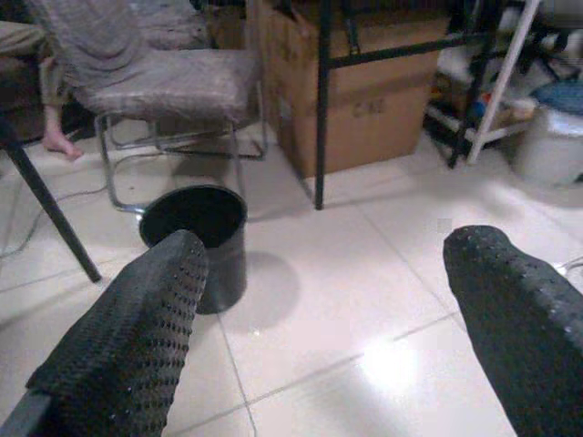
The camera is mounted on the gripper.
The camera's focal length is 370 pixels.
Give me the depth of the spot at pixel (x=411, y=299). 918 mm
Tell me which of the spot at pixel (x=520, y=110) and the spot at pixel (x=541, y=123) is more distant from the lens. The spot at pixel (x=520, y=110)
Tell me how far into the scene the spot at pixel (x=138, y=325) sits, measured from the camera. 62 mm
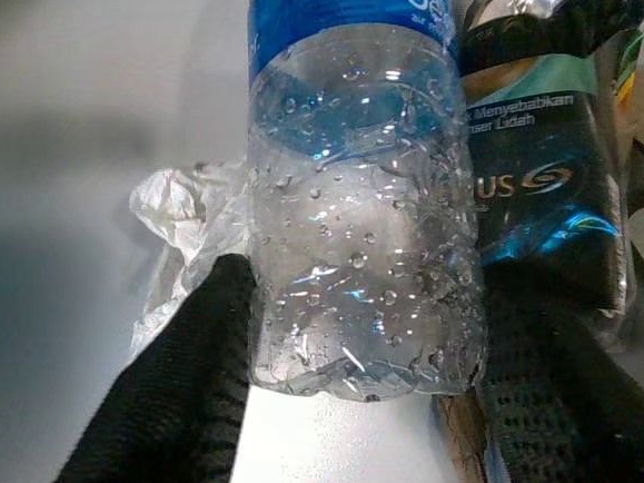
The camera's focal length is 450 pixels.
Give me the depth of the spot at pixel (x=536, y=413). 69 mm
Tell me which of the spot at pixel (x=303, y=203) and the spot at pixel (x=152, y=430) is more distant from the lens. The spot at pixel (x=303, y=203)
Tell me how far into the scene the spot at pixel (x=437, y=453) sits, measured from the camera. 121 mm
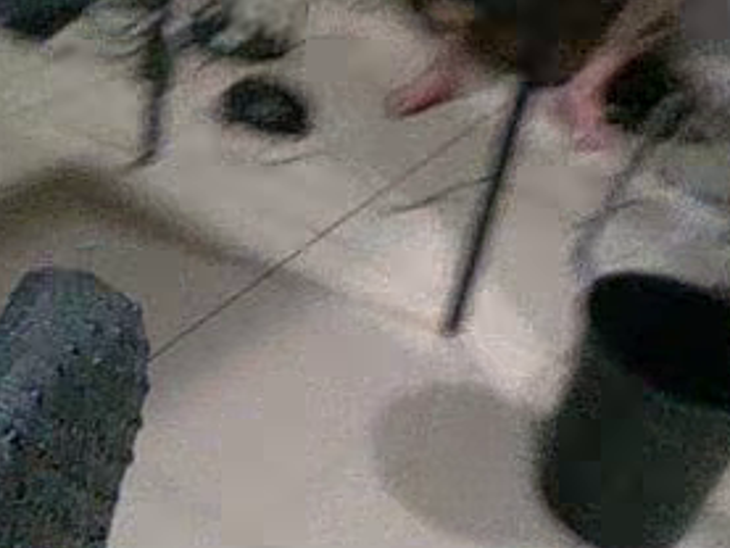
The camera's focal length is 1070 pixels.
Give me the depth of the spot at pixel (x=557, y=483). 1116 mm
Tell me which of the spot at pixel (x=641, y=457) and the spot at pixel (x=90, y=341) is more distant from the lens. The spot at pixel (x=641, y=457)
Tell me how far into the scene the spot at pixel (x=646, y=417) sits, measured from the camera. 995 mm
